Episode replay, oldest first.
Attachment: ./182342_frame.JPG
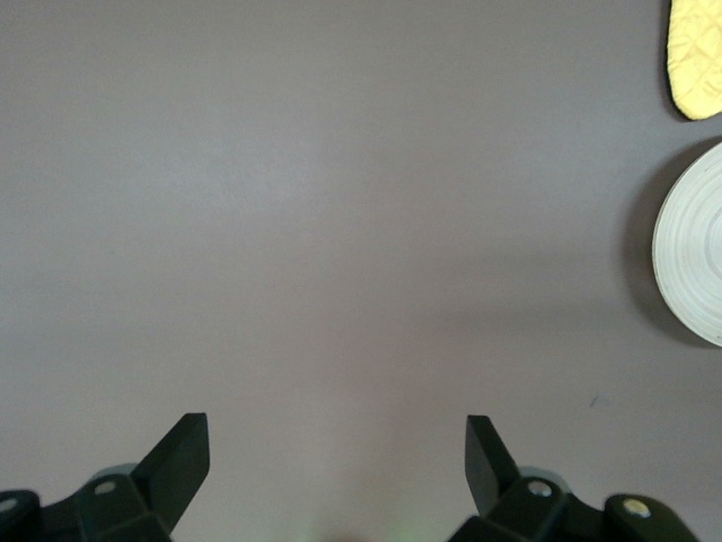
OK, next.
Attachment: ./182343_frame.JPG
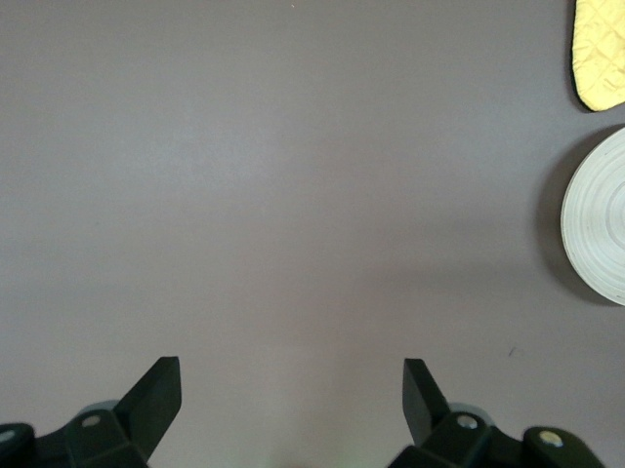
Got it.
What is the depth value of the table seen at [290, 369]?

About 67.9cm.

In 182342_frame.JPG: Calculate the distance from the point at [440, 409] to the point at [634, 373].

About 29.3cm.

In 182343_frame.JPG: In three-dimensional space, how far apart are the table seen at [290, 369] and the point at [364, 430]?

About 18.0cm.

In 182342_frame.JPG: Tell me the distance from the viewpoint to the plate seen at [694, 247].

About 59.5cm.

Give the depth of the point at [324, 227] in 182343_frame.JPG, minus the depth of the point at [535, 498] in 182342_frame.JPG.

53.8cm.

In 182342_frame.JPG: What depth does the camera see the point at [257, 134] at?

About 61.4cm.

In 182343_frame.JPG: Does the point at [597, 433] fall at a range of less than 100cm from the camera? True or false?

True.

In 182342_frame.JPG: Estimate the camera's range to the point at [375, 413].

About 67.1cm.

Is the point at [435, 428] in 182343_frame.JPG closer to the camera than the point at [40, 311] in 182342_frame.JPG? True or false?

True.

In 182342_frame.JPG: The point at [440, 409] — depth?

About 66.6cm.

